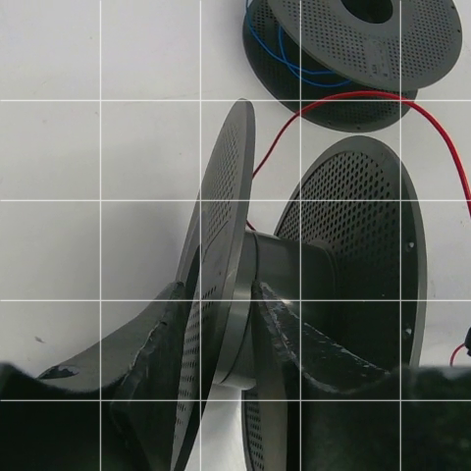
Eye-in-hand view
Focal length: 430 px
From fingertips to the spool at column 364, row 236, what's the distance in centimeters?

8 cm

